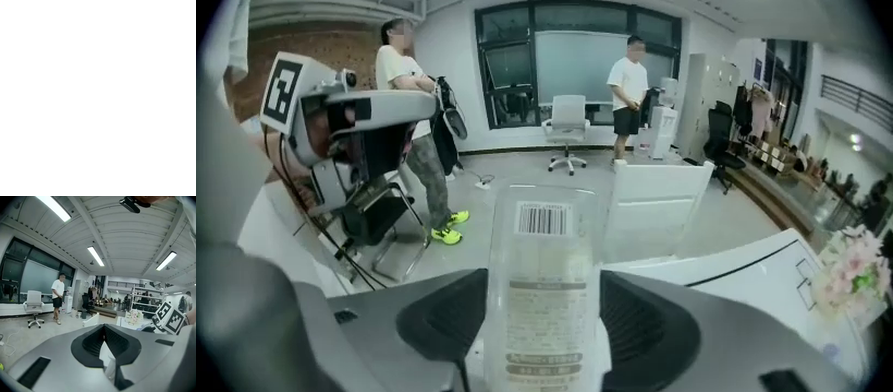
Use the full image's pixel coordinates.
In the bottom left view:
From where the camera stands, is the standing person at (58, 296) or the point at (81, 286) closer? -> Should be the standing person at (58, 296).
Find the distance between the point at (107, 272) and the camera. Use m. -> 3.848m from the camera.
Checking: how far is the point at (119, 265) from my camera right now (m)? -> Roughly 2.775m.
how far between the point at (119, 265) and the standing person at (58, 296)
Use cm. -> Around 311.3cm, point to point.
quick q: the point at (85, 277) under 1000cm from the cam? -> Yes
